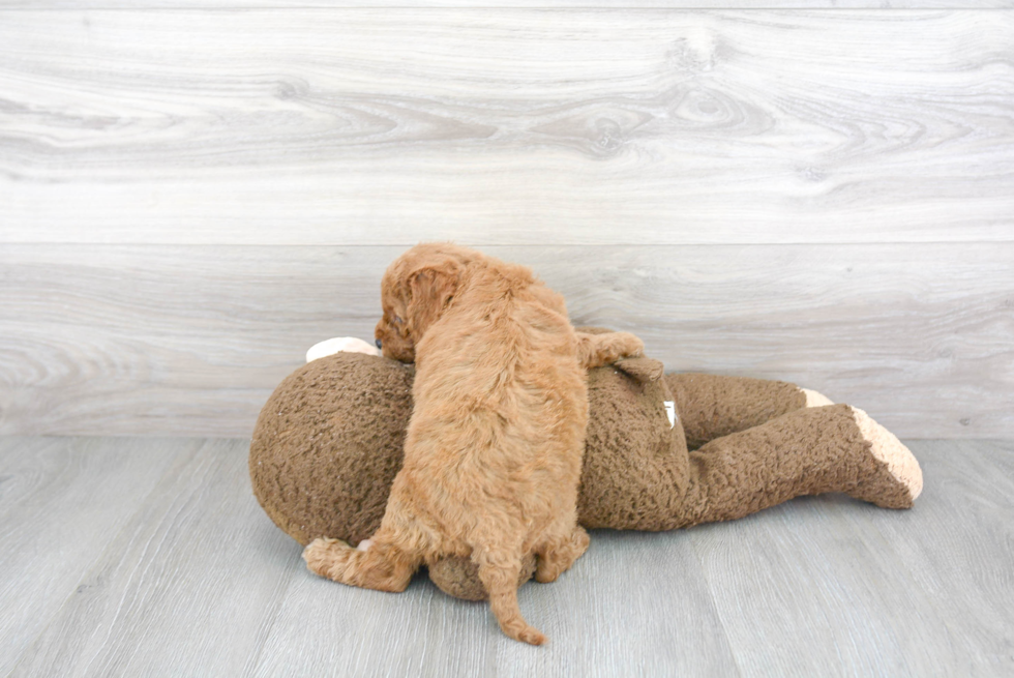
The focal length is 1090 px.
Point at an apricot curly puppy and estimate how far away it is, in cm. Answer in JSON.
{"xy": [480, 428], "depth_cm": 91.1}
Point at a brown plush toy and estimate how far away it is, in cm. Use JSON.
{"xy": [622, 463], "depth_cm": 103.4}
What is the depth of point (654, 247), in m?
1.19
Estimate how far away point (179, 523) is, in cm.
110.0
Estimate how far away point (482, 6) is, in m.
1.14
